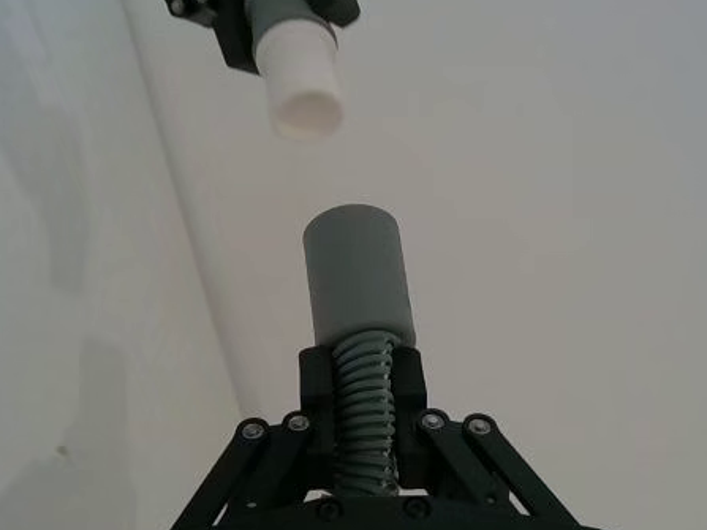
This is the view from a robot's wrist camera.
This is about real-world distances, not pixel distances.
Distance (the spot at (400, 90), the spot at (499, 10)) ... 104 mm
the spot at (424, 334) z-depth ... 503 mm
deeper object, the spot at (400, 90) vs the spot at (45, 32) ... the spot at (400, 90)
